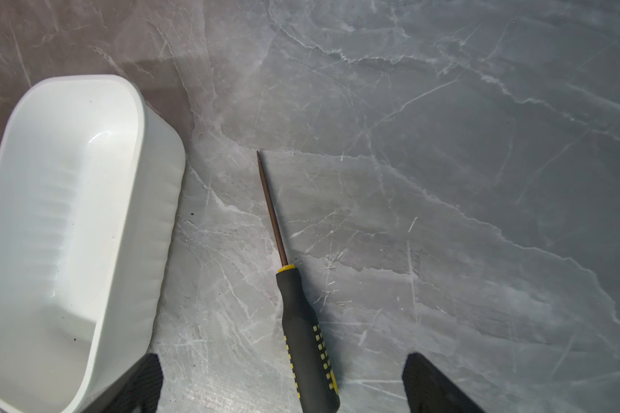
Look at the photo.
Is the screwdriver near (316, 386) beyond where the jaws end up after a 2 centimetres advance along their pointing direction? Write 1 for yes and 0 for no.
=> 1
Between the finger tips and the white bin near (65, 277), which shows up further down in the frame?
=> the finger tips
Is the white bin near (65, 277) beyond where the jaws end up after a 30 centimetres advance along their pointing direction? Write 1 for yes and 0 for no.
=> 0
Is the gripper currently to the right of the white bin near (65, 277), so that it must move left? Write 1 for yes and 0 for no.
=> 1
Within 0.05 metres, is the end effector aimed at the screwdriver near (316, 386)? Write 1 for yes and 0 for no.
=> 0
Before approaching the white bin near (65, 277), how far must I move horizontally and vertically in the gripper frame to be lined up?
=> 23.1 centimetres left, then 8.4 centimetres down
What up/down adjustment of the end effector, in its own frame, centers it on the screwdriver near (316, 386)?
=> 7.5 centimetres down
